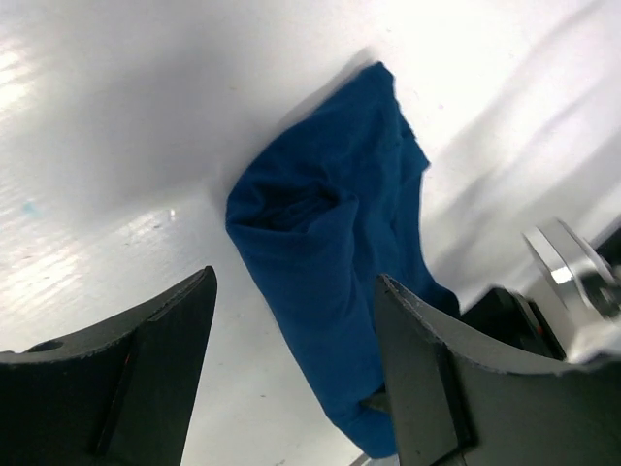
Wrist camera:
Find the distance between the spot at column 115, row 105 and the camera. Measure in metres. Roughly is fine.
0.16 m
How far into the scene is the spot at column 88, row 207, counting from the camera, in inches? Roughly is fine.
7 in
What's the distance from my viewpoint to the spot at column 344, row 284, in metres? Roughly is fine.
0.21 m
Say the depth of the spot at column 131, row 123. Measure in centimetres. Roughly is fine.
17 cm
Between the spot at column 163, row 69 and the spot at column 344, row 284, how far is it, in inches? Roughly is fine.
5 in
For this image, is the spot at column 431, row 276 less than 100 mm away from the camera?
no
